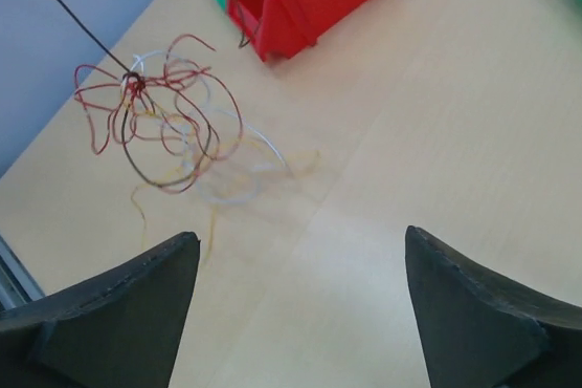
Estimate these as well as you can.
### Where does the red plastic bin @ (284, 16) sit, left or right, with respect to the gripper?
Left

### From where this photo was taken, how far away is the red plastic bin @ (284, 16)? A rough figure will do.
0.41m

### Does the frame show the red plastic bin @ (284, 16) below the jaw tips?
No

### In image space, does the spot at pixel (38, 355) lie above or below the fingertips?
Below

